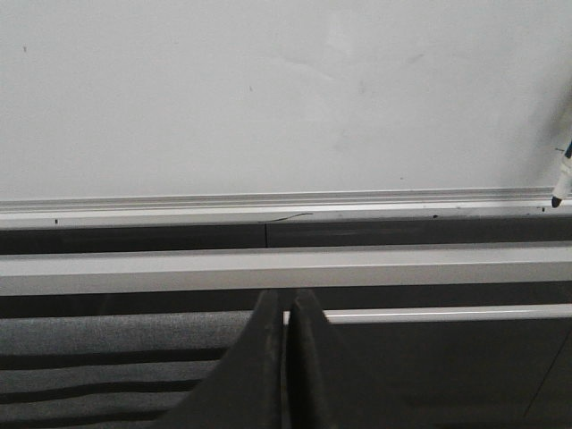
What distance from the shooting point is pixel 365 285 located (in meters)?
0.298

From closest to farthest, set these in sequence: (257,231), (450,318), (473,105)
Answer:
1. (473,105)
2. (257,231)
3. (450,318)

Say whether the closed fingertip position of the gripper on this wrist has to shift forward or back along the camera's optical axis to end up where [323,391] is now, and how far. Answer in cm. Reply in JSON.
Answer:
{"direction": "back", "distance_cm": 4.6}

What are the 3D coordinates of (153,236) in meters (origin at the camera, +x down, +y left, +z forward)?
(0.024, 0.082, 0.271)

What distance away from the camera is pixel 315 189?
0.253 meters

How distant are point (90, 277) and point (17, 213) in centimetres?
5.7

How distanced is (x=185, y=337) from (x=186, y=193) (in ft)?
0.422

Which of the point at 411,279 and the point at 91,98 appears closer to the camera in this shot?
the point at 91,98

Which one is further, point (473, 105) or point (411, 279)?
point (411, 279)

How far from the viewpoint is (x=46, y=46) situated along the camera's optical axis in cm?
20.3

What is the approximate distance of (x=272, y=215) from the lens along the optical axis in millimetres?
260

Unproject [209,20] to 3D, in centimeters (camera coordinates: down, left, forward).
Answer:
(-7.9, 3.4, 19.8)

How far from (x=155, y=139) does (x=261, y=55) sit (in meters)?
0.072

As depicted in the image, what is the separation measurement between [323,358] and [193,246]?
0.692 ft

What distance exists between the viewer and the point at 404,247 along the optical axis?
0.291m

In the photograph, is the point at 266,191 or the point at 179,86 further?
the point at 266,191

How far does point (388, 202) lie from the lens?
0.259 meters

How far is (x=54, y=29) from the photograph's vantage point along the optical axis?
7.85 inches

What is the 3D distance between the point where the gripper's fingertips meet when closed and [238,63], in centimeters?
13.6

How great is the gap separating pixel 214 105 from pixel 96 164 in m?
0.075

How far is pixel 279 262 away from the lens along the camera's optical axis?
0.938 ft

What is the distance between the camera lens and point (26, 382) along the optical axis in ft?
1.124

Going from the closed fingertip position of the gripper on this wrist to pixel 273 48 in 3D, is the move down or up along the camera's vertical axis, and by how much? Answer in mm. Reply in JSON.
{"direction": "up", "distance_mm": 102}

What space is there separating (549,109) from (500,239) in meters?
0.095

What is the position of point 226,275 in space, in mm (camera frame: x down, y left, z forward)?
(52, 39, 288)

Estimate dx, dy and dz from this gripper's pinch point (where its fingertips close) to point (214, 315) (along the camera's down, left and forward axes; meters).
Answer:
(0.052, 0.052, 0.200)

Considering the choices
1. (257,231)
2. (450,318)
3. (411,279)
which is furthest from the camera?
(450,318)
